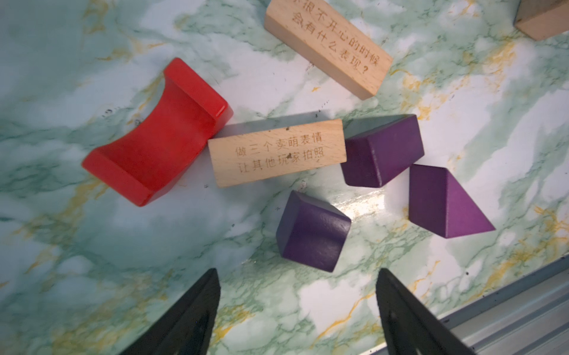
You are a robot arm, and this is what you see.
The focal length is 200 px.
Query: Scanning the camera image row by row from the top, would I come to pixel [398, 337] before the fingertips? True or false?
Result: false
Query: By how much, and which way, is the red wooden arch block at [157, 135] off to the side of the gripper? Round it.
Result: left by 7 cm
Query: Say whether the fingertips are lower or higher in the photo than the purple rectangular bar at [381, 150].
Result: lower
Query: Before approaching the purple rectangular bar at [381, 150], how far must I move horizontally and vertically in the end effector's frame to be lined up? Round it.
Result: right by 5 cm; up by 4 cm
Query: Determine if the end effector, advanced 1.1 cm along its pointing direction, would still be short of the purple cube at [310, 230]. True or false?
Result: true
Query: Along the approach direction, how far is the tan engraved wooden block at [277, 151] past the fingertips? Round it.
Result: roughly 4 cm
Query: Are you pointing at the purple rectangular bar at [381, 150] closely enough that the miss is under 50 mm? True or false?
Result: false
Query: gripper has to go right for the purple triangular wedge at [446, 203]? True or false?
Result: true
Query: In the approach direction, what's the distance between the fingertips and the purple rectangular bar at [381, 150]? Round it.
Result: roughly 5 cm
